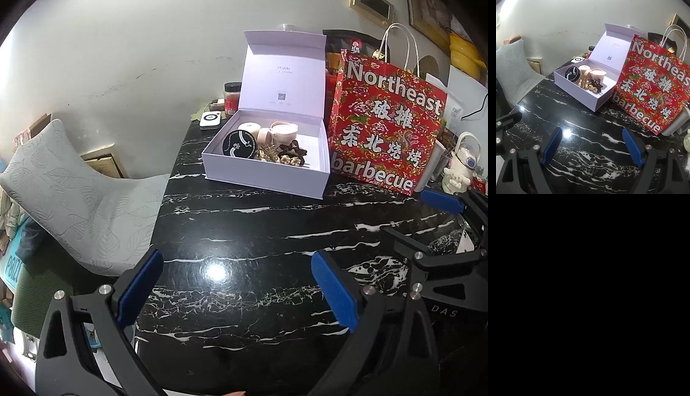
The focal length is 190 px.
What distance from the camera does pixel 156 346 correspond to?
159mm

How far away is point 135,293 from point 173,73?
706 mm

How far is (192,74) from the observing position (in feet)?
1.833

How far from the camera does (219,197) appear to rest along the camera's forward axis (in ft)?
1.072

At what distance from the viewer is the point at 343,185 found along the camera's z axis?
0.328 meters

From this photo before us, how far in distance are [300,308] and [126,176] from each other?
3.250 feet

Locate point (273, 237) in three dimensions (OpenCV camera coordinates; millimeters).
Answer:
(52, 61, 265)

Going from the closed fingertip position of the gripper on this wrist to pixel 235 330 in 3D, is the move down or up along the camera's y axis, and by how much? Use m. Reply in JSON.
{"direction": "down", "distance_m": 0.124}

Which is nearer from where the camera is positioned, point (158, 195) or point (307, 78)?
point (307, 78)

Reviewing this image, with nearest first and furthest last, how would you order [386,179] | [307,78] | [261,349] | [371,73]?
[261,349] < [371,73] < [386,179] < [307,78]

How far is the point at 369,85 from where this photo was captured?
220 millimetres

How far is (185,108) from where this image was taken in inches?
25.71

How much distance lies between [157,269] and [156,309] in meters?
0.155

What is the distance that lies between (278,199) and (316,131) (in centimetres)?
24.7

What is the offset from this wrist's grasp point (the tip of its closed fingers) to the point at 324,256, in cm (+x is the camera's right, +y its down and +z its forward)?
(5.0, 0.1, -3.3)

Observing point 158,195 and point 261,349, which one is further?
point 158,195

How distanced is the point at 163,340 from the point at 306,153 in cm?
39.5

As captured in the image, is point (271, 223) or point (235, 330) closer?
point (235, 330)

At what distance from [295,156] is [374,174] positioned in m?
0.178

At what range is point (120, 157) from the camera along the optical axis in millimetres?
786

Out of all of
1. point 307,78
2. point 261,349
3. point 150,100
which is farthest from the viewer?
point 150,100

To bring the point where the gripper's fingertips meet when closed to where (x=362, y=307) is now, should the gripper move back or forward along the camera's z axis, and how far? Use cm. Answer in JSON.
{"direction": "back", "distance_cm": 7.4}

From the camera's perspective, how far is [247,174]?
1.053ft

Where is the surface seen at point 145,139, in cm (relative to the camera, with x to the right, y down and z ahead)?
(-40.9, -24.7, 73.3)

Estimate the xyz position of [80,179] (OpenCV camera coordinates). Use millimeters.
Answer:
(-675, -71, 588)

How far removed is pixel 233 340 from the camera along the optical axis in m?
0.169

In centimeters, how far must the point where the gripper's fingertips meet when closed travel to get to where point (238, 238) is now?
14.1
